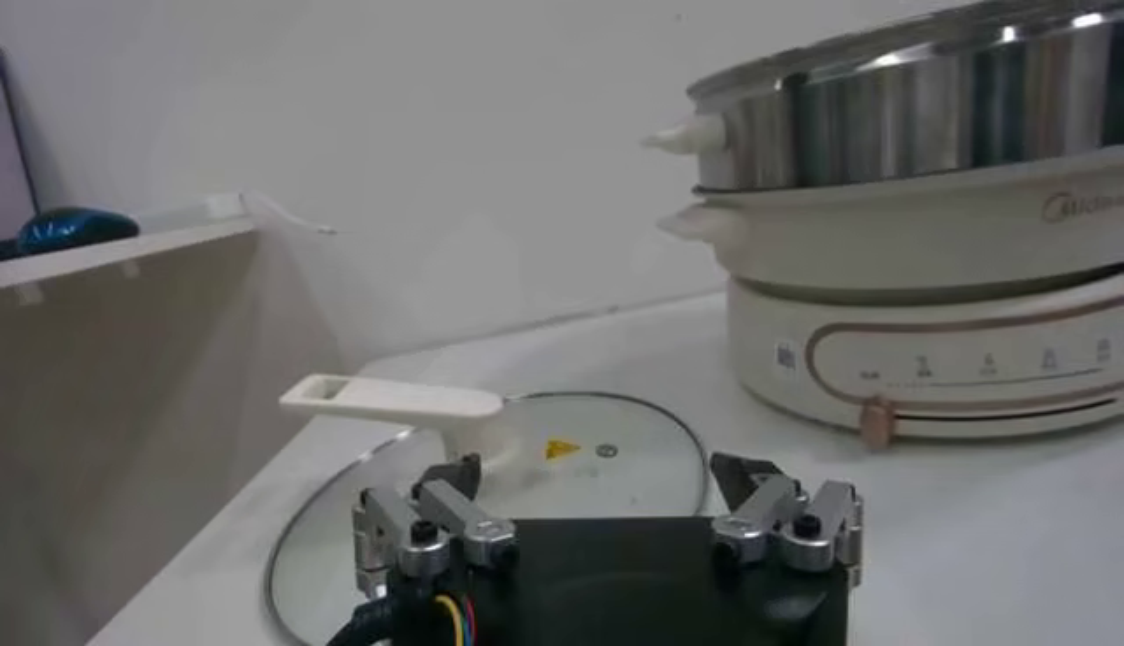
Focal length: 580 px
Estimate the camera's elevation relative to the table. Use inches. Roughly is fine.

8

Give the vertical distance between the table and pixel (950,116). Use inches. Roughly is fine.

7

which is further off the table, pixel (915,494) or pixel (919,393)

pixel (919,393)

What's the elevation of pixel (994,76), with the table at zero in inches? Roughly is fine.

8

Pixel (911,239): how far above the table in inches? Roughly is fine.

5

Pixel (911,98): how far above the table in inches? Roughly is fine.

8

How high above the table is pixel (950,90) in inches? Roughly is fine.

8

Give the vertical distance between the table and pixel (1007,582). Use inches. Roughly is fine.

0

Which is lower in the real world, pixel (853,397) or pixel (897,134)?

pixel (853,397)

